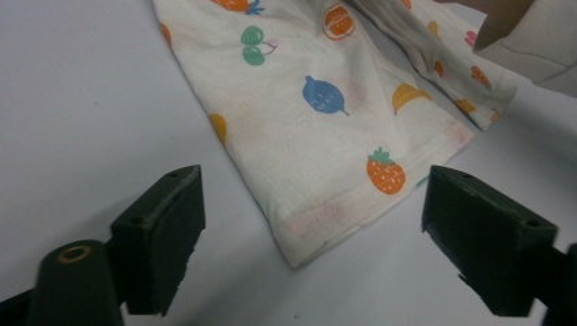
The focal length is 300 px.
- the surface at x=380, y=257 depth (cm): 13.7
- measured depth of the surface at x=138, y=133 (cm): 12.8
- d(the surface at x=510, y=52, the surface at x=380, y=257) (cm): 15.2
- distance camera to the surface at x=510, y=52 (cm): 17.9
- the surface at x=285, y=53 depth value (cm): 18.5
- straight-line distance the surface at x=138, y=133 to the surface at x=349, y=118 (cm): 11.2
- 3D distance between the surface at x=189, y=78 and the surface at x=403, y=257 (cm): 13.9
- further back: the surface at x=349, y=118 or the surface at x=403, y=257: surface at x=349, y=118
